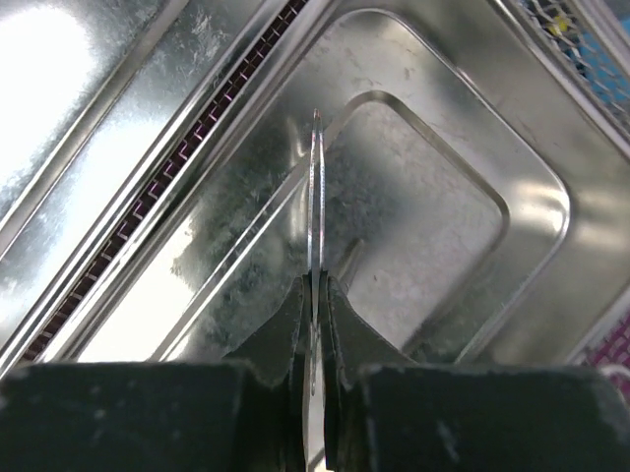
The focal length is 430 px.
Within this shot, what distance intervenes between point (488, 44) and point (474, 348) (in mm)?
132

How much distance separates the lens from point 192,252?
172 mm

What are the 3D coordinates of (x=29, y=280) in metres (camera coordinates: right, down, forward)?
(-0.109, 0.017, 0.162)

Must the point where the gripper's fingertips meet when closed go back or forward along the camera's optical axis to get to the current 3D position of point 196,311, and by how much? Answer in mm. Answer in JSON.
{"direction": "forward", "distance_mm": 27}

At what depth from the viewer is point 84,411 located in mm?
32

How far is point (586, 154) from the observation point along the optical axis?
162 millimetres

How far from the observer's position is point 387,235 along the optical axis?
0.184 m

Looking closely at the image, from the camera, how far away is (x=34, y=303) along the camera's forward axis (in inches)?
6.45

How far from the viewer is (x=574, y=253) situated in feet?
0.615

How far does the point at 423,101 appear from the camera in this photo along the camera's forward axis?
0.174 m

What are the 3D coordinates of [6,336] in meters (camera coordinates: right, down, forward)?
(-0.119, 0.039, 0.164)

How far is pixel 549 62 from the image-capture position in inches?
5.31

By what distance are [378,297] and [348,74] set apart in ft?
0.311

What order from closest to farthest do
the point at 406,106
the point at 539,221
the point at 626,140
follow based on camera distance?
the point at 626,140 < the point at 406,106 < the point at 539,221

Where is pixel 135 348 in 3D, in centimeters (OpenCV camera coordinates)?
(-7.5, 4.7, 17.7)

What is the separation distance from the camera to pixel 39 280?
0.163m

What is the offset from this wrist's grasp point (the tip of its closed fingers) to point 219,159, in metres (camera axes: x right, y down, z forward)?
(-0.038, -0.047, 0.017)

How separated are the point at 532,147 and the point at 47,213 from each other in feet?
0.651

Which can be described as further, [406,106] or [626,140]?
[406,106]

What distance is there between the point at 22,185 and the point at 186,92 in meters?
0.069

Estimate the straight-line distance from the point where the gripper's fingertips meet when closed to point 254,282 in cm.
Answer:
3.8

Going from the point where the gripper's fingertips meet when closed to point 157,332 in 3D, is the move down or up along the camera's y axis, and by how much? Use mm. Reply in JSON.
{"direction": "down", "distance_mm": 23}

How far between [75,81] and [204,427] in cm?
15.8

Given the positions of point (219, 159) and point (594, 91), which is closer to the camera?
point (594, 91)

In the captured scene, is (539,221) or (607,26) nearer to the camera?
(607,26)

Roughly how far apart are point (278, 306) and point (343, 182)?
0.059m

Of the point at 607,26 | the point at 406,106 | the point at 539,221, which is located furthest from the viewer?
the point at 539,221
